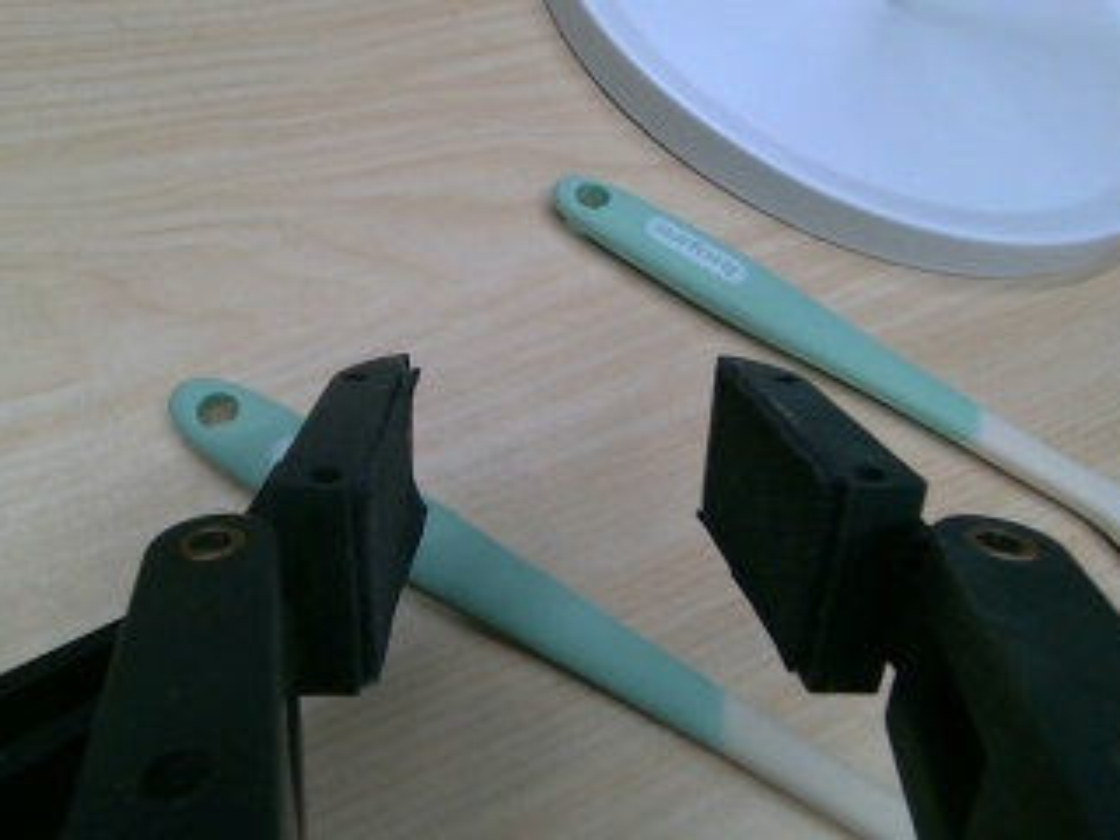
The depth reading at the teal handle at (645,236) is 16.7 centimetres.
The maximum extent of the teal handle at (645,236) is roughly 10.6 centimetres.
